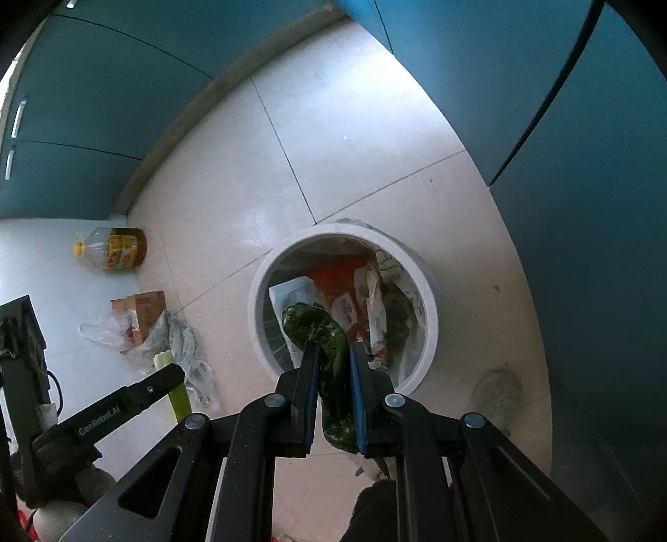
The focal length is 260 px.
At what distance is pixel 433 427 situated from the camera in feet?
0.20

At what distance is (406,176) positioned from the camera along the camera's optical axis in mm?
474

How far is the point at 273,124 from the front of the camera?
0.59 metres

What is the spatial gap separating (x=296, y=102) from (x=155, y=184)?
0.69 m

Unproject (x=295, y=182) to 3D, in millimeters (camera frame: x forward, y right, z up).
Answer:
(574, -88, 205)

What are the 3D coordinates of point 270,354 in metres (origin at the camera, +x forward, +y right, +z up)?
(0.346, -0.089, -0.118)

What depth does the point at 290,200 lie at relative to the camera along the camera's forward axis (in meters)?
0.58

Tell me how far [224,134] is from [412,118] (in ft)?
1.79

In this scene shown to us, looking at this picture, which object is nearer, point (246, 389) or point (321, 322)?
point (321, 322)

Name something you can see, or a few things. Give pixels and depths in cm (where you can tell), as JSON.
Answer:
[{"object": "dark green pepper", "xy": [319, 330], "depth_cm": 11.3}, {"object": "stalk", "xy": [177, 394]}]

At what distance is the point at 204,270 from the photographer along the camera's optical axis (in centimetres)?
71.8

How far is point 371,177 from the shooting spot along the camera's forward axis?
502 mm

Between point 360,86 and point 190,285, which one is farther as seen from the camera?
point 190,285

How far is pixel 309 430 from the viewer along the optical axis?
0.07 m

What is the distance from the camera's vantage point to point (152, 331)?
732mm

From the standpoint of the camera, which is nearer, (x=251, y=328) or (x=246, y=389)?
(x=251, y=328)

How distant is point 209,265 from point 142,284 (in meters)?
0.51

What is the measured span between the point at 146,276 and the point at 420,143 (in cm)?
109.2
